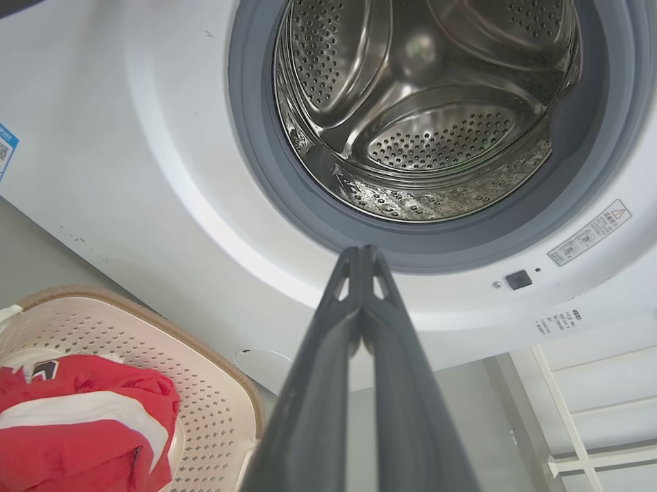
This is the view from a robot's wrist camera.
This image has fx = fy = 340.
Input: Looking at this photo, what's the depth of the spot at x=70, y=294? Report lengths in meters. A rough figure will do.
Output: Roughly 0.35 meters from the viewpoint.
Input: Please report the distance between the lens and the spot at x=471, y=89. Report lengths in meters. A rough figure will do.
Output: 0.59 meters from the camera.
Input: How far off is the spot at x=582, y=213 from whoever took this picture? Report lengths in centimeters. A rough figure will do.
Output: Its depth is about 29 centimeters.
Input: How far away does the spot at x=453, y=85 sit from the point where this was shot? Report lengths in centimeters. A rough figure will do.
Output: Depth: 60 centimeters.
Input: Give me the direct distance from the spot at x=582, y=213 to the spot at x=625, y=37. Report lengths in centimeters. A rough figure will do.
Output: Looks like 15 centimeters.
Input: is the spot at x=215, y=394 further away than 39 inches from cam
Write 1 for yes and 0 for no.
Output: 0
